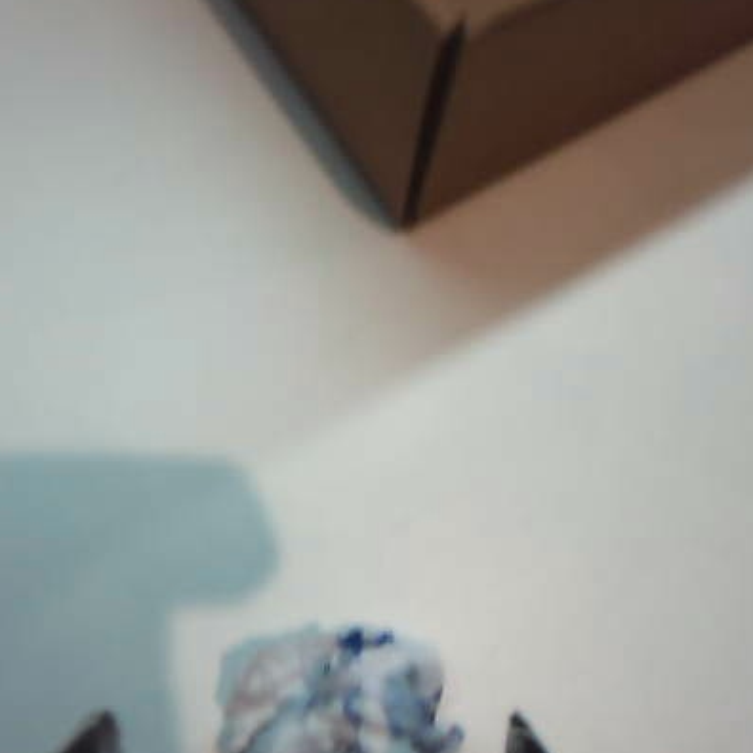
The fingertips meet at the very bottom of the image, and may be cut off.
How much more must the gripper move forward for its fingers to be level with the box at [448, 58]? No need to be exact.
0.08 m

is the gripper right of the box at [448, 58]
Nope

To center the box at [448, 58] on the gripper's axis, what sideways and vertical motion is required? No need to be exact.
Right: 0.02 m / up: 0.06 m

